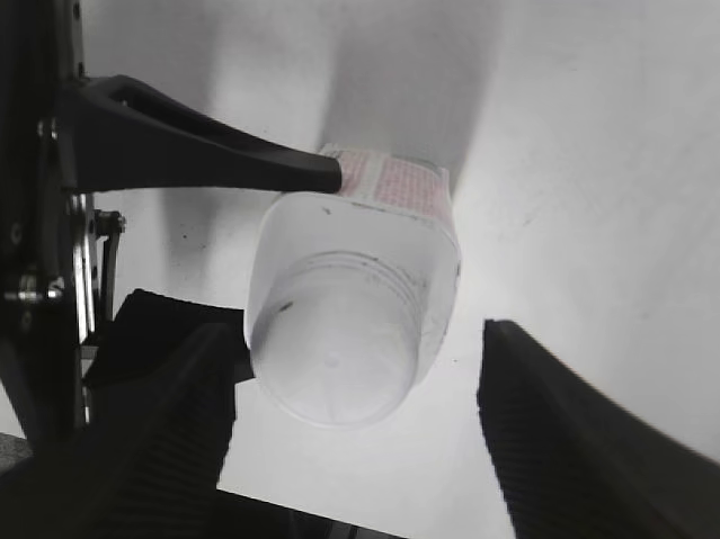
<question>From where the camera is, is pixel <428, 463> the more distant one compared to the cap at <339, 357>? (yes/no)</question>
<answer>yes</answer>
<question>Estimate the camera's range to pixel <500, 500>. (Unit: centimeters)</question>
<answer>30.2 cm, roughly.</answer>
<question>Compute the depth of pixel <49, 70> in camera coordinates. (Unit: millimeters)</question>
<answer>The camera is 132 mm from pixel <49, 70>.</answer>
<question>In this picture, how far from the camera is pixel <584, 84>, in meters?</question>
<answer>I'd estimate 0.210 m.</answer>
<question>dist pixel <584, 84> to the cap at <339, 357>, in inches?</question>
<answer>About 6.0 in apart.</answer>
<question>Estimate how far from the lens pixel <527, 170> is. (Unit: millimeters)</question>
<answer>That's 226 mm.</answer>
